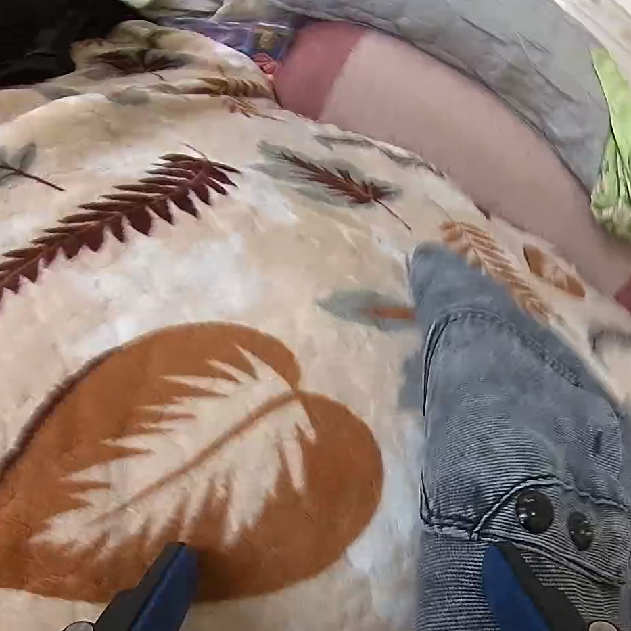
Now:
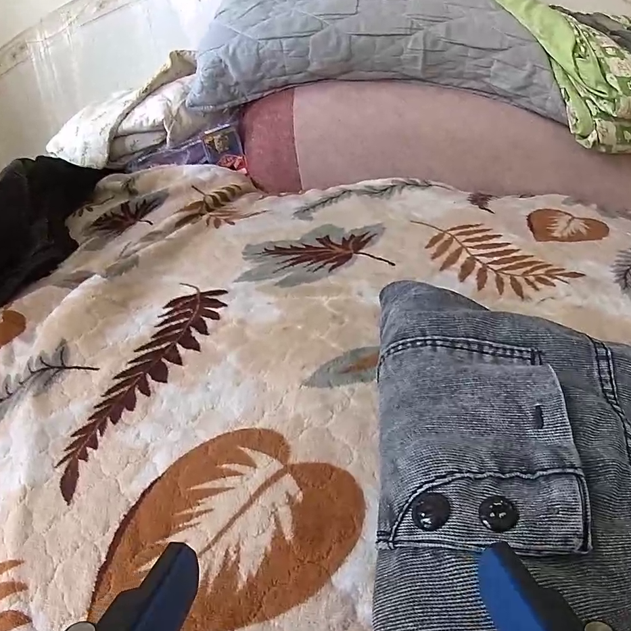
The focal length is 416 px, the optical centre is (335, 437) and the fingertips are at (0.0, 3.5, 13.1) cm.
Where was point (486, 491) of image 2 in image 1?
[572, 504]
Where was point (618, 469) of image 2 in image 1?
out of view
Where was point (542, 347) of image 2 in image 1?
[581, 379]
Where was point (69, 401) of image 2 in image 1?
[12, 214]
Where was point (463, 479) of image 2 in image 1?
[559, 486]
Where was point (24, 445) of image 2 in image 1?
out of view
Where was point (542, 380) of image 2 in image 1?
[600, 409]
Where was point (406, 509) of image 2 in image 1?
[505, 501]
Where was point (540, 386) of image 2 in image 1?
[599, 414]
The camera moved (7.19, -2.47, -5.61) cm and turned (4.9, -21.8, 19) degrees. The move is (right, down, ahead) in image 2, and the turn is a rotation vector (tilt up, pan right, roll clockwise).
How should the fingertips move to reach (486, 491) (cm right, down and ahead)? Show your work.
Match in image 1: (572, 504)
Lens distortion: too large to triangulate
Depth by eye ~ 14.4 cm
Right of the camera ~ 5.5 cm
Down from the camera ~ 2.0 cm
Offset = (right, down, depth) - fingertips = (5.5, 2.0, 14.4) - (0.0, 3.5, 13.1) = (5.5, -1.5, 1.3) cm
Is that point where the fingertips would close? no
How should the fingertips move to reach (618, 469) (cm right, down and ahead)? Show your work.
Match in image 1: out of view, so can't triangulate
Depth by eye ~ 15.3 cm
Right of the camera ~ 12.5 cm
Down from the camera ~ 1.4 cm
Offset = (right, down, depth) - fingertips = (12.5, 1.4, 15.3) - (0.0, 3.5, 13.1) = (12.5, -2.1, 2.2) cm
Is that point where the fingertips would close? no
